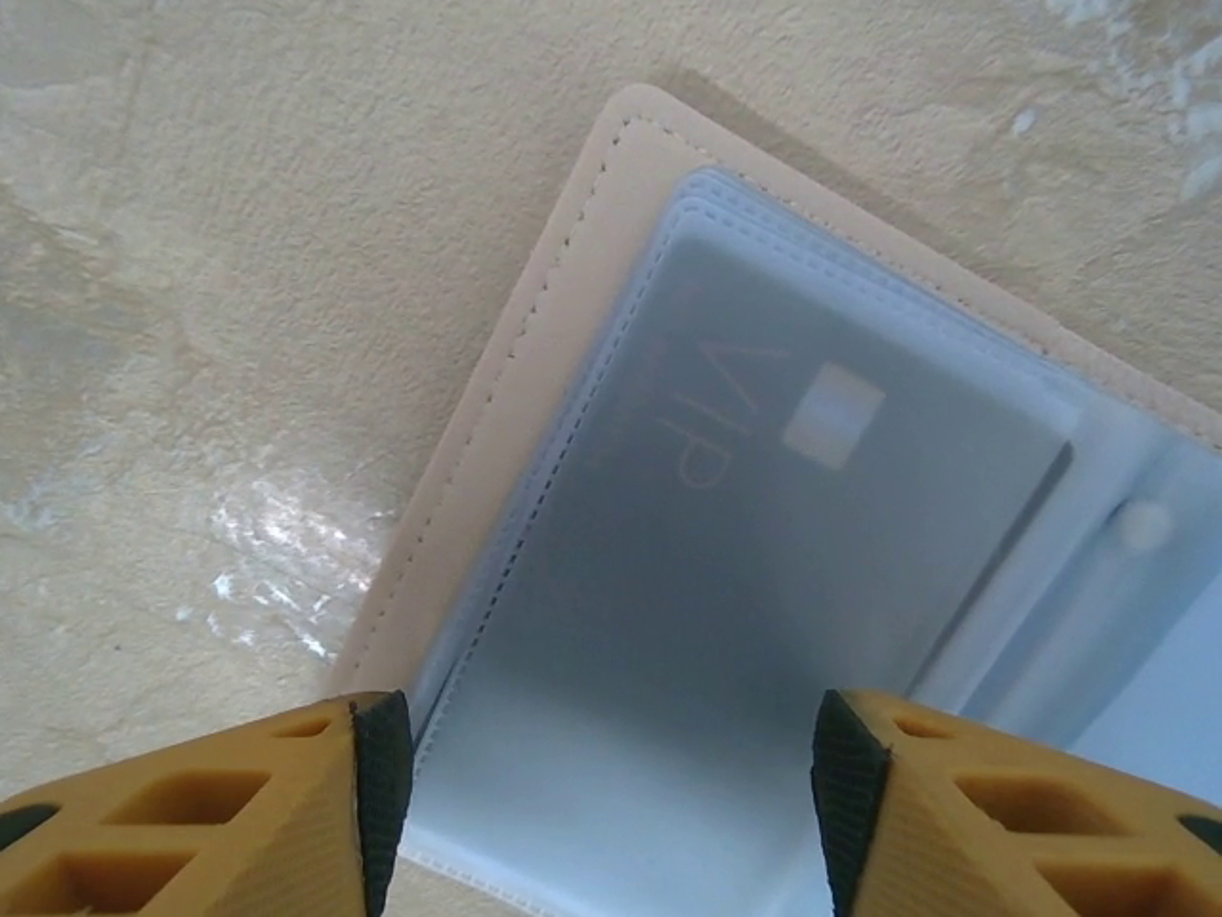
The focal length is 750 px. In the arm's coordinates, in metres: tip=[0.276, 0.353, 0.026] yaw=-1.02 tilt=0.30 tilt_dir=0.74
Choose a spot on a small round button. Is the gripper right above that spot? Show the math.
Small round button: at (1142, 526)
Where the gripper would land: (617, 682)
Error right in the picture ≈ 0.068 m
Error up in the picture ≈ 0.024 m
Picture right, in the arm's axes = (cos(yaw), sin(yaw)) = (cos(-1.02), sin(-1.02)) = (0.523, -0.852)
Picture up, in the arm's axes = (-sin(yaw), cos(yaw)) = (0.852, 0.523)
Move = error right × picture right + error up × picture up = 0.068 × (0.523, -0.852) + 0.024 × (0.852, 0.523) = (0.056, -0.045) m
New position = tip + move = (0.276, 0.353) + (0.056, -0.045) = (0.332, 0.308) m
Distance to move = √(0.056² + (-0.045)²) = 0.072 m
Lined up (within 0.02 m)? 0.072 ≥ 0.02, so no
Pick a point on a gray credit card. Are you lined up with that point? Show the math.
Gray credit card: at (764, 554)
Where the gripper would land: (617, 682)
Error right in the picture ≈ 0.020 m
Error up in the picture ≈ 0.019 m
Picture right, in the arm's axes = (cos(yaw), sin(yaw)) = (cos(-1.02), sin(-1.02)) = (0.523, -0.852)
Picture up, in the arm's axes = (-sin(yaw), cos(yaw)) = (0.852, 0.523)
Move = error right × picture right + error up × picture up = 0.020 × (0.523, -0.852) + 0.019 × (0.852, 0.523) = (0.027, -0.007) m
New position = tip + move = (0.276, 0.353) + (0.027, -0.007) = (0.303, 0.346) m
Distance to move = √(0.027² + (-0.007)²) = 0.028 m
Lined up (within 0.02 m)? 0.028 ≥ 0.02, so no
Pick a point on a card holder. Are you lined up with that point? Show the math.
Card holder: at (512, 402)
Where the gripper would land: (617, 682)
Error right in the picture ≈ -0.014 m
Error up in the picture ≈ 0.039 m
Picture right, in the arm's axes = (cos(yaw), sin(yaw)) = (cos(-1.02), sin(-1.02)) = (0.523, -0.852)
Picture up, in the arm's axes = (-sin(yaw), cos(yaw)) = (0.852, 0.523)
Move = error right × picture right + error up × picture up = -0.014 × (0.523, -0.852) + 0.039 × (0.852, 0.523) = (0.026, 0.032) m
New position = tip + move = (0.276, 0.353) + (0.026, 0.032) = (0.302, 0.385) m
Distance to move = √(0.026² + 0.032²) = 0.041 m
Lined up (within 0.02 m)? 0.041 ≥ 0.02, so no
